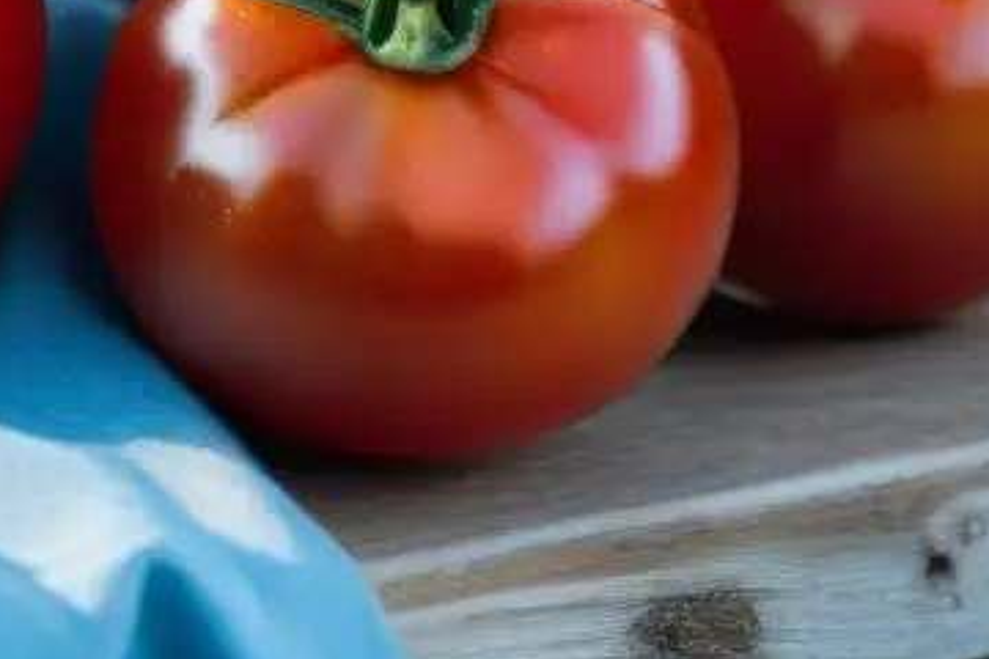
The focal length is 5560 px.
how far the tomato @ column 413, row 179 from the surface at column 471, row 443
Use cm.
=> Just about 3.7 centimeters.
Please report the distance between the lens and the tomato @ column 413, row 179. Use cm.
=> I'd estimate 62.3 centimeters.
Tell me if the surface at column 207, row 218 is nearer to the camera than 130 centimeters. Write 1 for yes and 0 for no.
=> 1
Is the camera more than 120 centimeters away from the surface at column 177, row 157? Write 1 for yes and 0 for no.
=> 0
